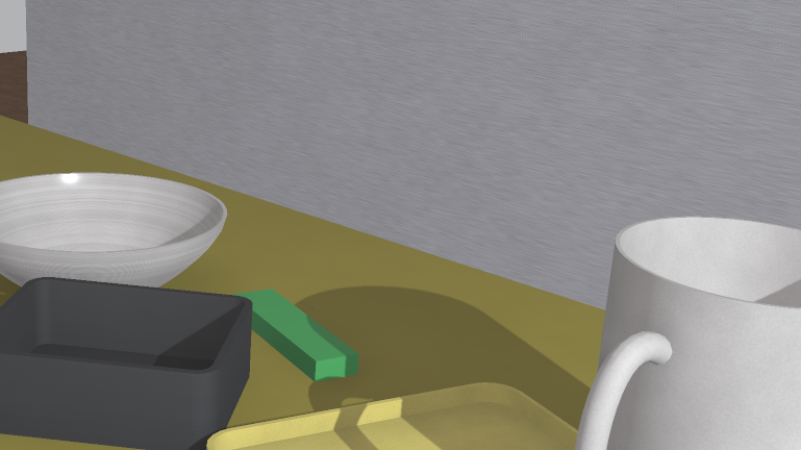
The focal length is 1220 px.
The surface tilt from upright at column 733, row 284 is 0 deg.
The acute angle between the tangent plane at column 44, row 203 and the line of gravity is 38 deg.
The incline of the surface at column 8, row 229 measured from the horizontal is 46 deg.
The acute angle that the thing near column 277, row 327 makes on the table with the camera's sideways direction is 58 deg.
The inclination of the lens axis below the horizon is 17 deg.
